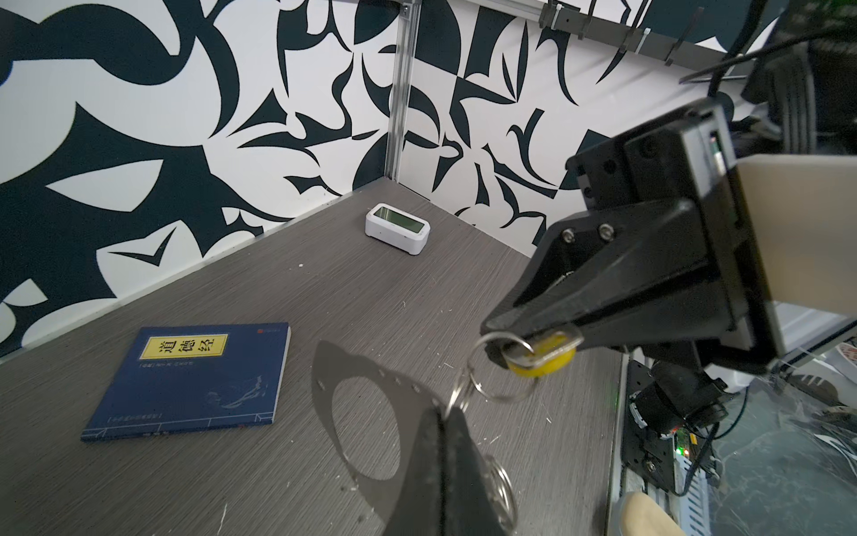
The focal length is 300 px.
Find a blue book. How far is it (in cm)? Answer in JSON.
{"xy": [197, 376], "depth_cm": 38.5}
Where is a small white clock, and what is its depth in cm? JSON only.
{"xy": [397, 228], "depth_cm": 65.1}
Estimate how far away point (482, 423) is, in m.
0.436
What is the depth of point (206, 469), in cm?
33.3
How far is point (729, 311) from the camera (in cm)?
10.5
